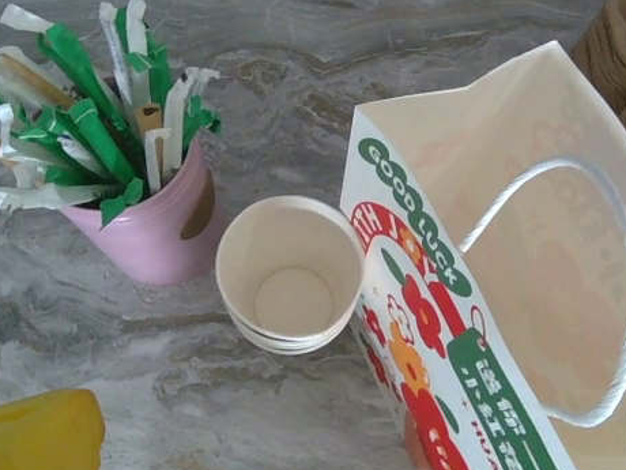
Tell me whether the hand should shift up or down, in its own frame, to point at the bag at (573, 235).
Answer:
down
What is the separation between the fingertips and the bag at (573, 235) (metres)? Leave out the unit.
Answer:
0.248
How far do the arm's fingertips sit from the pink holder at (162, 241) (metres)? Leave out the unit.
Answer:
0.324
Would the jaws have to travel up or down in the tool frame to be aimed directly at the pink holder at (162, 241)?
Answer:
down
